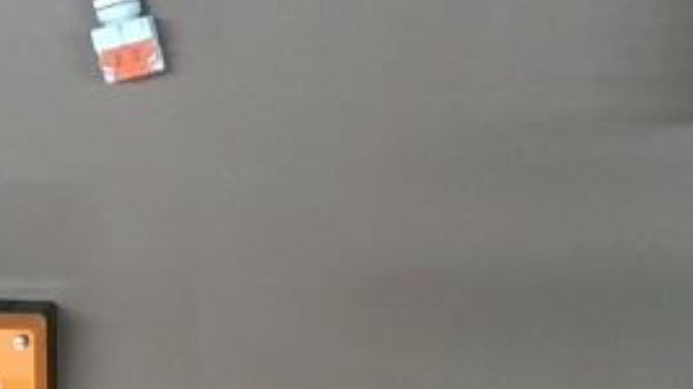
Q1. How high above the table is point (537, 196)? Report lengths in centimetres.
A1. 0.0 centimetres.

